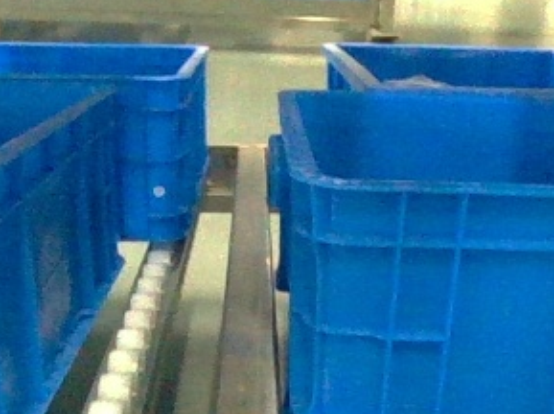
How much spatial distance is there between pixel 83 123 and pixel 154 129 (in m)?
0.178

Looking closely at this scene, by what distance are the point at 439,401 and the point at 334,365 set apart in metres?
0.057

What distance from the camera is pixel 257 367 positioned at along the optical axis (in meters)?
0.534

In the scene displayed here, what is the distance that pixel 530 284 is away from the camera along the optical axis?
1.192 ft

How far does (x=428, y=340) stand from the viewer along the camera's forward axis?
1.205ft

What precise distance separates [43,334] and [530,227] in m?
0.297

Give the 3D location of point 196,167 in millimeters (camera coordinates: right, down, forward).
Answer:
(-93, -43, 900)

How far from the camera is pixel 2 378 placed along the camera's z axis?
1.293ft

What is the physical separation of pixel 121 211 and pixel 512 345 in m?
0.479

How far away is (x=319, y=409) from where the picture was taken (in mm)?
386

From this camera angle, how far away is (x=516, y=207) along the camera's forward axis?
35.2 cm

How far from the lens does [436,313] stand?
36.6cm

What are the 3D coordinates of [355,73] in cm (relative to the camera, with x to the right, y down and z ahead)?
(7.6, -12.8, 77.2)

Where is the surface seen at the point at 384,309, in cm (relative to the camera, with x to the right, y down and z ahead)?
(5.1, 4.9, 36.6)

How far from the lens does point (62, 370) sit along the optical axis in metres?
0.493

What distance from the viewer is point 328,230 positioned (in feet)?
1.170

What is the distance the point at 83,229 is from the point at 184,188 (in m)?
0.229

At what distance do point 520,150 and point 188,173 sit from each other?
0.341m
